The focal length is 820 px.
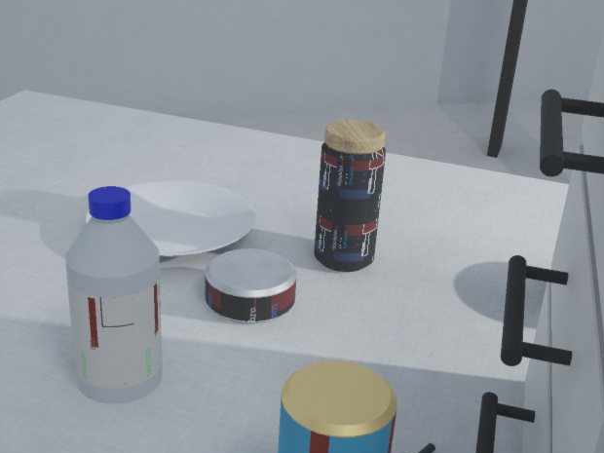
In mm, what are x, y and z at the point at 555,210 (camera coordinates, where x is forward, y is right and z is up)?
(988, 304, 19)

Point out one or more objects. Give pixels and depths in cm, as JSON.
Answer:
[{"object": "can", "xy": [250, 285], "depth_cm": 72.8}, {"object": "jar", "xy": [349, 195], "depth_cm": 78.4}]

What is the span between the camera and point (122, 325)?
597 mm

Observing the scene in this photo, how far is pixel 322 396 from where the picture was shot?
1.509 ft

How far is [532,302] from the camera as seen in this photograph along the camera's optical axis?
0.80 metres

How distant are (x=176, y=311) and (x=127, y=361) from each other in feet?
0.45

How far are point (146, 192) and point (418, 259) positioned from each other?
318 millimetres

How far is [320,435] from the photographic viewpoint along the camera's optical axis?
43.9 centimetres

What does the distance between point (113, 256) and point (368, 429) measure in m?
0.24

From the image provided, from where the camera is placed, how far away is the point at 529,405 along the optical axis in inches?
23.68

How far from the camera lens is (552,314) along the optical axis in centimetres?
55.2

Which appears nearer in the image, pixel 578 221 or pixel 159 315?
pixel 578 221

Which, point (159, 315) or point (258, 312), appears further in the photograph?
point (258, 312)

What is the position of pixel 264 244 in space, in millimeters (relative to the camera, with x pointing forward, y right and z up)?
(873, -40, -19)

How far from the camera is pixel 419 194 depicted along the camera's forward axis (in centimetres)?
101.0

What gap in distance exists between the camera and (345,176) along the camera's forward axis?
2.547 ft

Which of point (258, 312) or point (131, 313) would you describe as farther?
point (258, 312)

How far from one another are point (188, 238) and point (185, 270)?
0.06m
